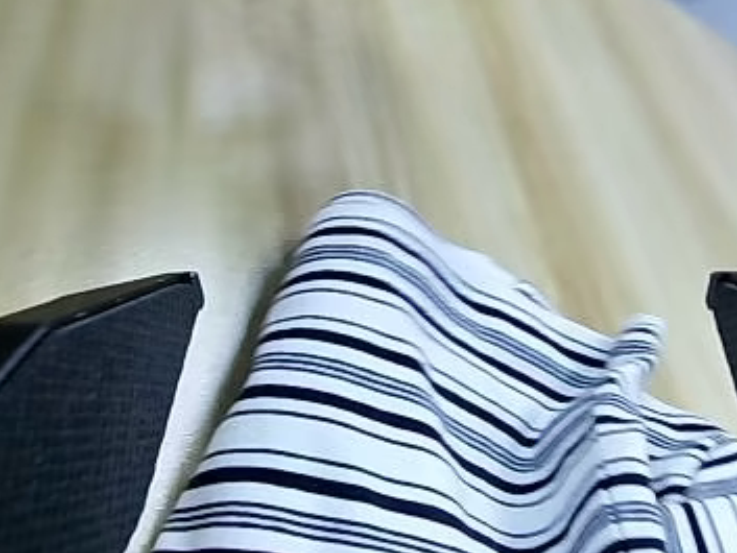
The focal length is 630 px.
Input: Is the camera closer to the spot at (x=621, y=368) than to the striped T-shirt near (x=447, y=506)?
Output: No.
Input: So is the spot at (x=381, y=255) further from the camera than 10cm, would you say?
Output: Yes.
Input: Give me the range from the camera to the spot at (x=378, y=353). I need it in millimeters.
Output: Approx. 192mm.
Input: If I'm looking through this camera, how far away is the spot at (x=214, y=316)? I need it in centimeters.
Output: Approx. 18.8cm.
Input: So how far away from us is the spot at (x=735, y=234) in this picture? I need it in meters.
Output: Approx. 0.398m.
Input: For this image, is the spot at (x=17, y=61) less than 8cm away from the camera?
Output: No.
